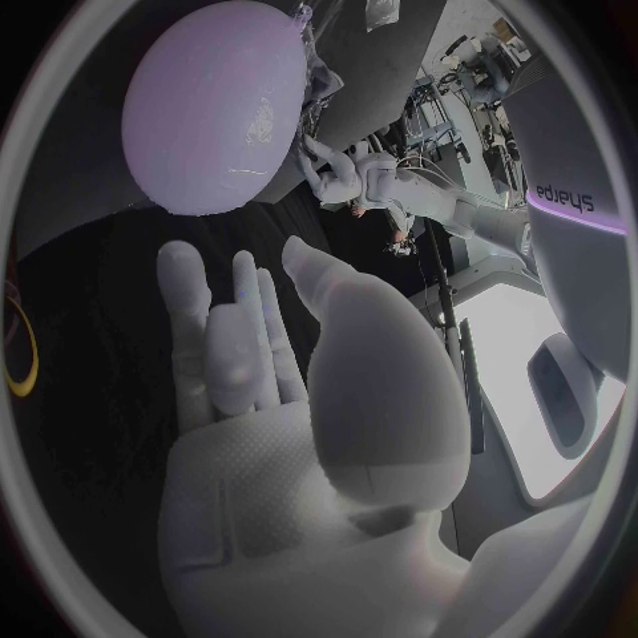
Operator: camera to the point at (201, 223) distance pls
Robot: About 71.3cm from the camera.
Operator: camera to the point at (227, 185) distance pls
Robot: About 11.8cm from the camera.
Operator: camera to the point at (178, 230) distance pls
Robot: About 58.9cm from the camera.
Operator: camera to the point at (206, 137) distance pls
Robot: About 8.0cm from the camera.
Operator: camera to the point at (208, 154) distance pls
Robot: About 8.9cm from the camera.
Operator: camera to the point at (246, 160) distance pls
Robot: About 10.9cm from the camera.
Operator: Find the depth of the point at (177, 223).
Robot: The point at (177, 223) sits about 58.7cm away.
